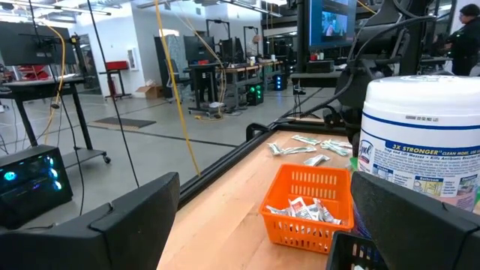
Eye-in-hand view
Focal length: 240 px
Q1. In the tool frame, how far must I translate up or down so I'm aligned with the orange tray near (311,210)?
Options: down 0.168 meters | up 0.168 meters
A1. down 0.168 meters

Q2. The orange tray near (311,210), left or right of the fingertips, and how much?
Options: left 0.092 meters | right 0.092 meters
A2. right 0.092 meters

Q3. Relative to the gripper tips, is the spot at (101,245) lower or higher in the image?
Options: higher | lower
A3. lower

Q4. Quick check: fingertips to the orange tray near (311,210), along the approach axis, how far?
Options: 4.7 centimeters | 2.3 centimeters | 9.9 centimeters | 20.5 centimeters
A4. 20.5 centimeters

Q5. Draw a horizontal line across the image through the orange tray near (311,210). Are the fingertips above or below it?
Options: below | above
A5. above

